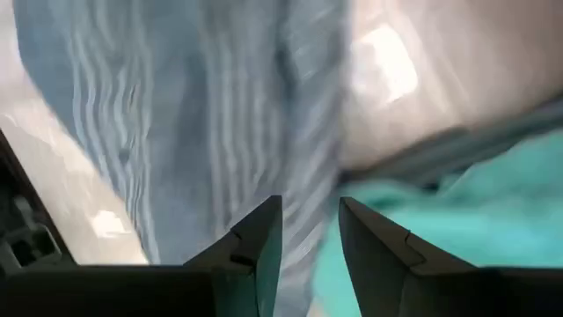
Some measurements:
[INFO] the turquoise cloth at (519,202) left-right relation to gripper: right
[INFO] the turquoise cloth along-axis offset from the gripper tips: 85mm
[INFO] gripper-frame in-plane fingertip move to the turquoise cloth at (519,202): right: 161mm; down: 45mm
